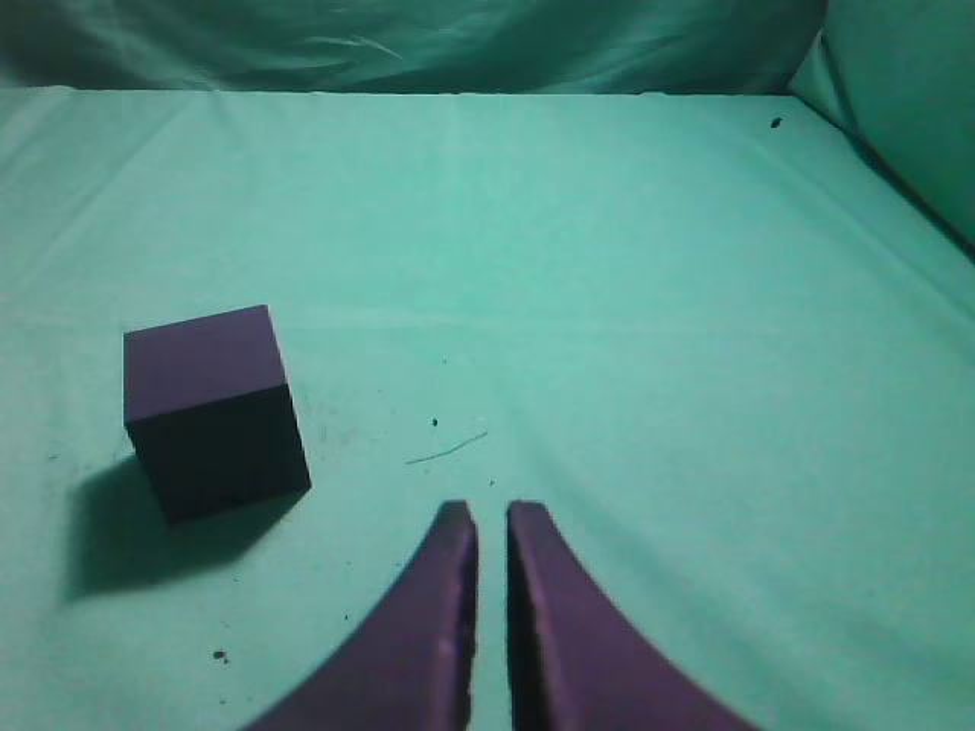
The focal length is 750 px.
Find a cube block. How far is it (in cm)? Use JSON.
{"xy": [210, 427], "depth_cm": 26.9}
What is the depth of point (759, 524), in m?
0.286
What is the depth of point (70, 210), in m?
0.499
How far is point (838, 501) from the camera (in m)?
0.295
